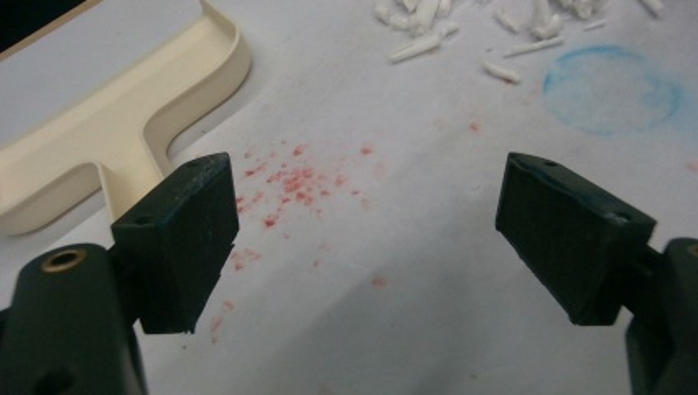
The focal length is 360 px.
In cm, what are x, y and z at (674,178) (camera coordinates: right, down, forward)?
(10.7, -0.6, 11.6)

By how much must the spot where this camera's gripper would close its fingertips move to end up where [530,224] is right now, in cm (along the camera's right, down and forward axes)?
(4.0, 1.1, -1.9)

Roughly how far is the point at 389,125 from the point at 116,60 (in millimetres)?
227

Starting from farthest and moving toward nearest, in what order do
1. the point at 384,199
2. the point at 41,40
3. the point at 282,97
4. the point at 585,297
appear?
the point at 41,40 > the point at 282,97 > the point at 384,199 > the point at 585,297

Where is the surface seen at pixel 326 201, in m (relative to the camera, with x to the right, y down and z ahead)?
(-0.009, 0.002, 0.147)

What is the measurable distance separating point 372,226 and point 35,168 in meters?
0.21

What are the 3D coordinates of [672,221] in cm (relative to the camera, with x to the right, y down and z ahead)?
(10.0, 0.7, 11.0)

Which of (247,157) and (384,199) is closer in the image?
(384,199)

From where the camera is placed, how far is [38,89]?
0.27 m

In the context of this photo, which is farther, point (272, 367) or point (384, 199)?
point (384, 199)

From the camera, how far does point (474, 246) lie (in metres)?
0.12

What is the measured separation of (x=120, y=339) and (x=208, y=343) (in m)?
0.09

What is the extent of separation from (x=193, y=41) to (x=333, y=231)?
185 mm

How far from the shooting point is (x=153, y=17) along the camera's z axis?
11.17 inches

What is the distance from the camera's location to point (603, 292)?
0.07 meters

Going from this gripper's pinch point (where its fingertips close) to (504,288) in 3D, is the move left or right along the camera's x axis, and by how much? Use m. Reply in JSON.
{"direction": "right", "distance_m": 0.044}

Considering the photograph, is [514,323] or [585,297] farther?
[514,323]

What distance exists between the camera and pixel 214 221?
3.45 inches

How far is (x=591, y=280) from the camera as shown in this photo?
72 millimetres

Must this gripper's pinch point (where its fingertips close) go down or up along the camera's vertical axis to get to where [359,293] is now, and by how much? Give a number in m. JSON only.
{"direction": "down", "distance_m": 0.038}

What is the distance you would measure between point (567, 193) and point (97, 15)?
394 mm

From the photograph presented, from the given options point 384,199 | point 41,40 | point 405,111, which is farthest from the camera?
point 41,40

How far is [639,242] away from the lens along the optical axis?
0.07 m

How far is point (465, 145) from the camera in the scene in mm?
143

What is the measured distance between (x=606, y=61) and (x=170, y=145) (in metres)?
0.21

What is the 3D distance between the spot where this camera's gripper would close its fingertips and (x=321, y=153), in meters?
0.06

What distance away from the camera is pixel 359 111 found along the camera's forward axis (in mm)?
169
